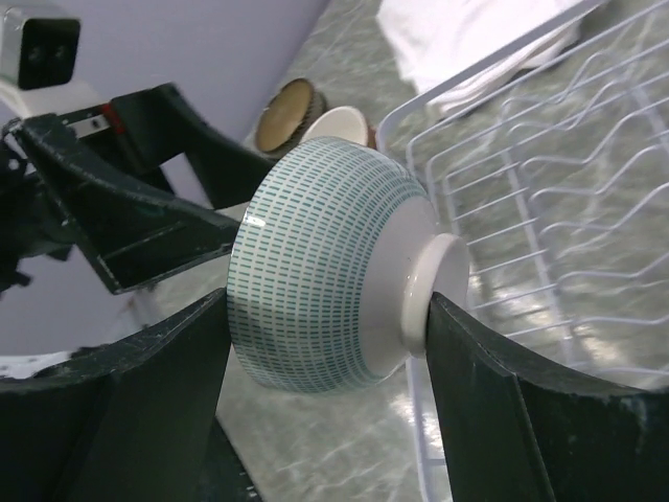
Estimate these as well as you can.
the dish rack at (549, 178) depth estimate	0.369 meters
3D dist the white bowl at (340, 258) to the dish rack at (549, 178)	0.310 meters
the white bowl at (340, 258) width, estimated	0.076 meters
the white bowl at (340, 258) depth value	0.131 meters
